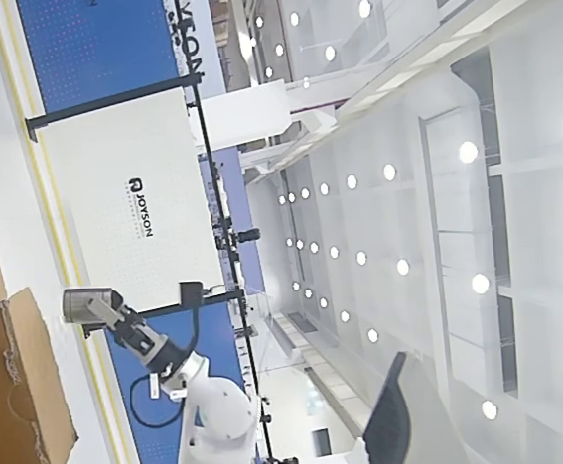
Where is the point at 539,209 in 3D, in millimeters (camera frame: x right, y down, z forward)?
(2310, -166, 5017)

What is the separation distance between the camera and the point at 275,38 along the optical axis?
26.195 feet

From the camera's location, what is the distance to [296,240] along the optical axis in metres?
7.962

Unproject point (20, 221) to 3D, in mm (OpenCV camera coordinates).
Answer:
(-1435, -95, 2492)

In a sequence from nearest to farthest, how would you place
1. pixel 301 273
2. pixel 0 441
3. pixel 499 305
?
pixel 0 441
pixel 499 305
pixel 301 273

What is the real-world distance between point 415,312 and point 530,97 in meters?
2.815

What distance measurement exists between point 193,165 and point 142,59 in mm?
706

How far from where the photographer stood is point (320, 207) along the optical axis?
7960 mm

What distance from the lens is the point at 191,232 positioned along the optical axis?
10.412 feet

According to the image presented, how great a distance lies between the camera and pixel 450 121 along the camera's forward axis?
5959mm

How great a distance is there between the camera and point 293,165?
8181mm

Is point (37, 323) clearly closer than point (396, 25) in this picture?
Yes

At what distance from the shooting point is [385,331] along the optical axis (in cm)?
716.5

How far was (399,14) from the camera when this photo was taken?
572.0 cm

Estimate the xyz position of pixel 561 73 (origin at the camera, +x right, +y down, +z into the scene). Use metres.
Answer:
(2.267, -1.264, 4.756)

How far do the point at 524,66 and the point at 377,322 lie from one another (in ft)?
11.875

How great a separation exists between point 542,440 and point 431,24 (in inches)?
167.01

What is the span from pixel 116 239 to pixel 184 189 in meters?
0.549

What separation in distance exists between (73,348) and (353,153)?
18.081ft

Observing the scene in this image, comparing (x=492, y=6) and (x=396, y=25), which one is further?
(x=396, y=25)

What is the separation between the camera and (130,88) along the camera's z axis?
310.2cm

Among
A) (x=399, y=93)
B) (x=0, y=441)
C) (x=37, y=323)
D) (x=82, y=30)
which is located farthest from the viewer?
(x=399, y=93)

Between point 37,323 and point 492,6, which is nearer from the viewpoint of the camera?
point 37,323
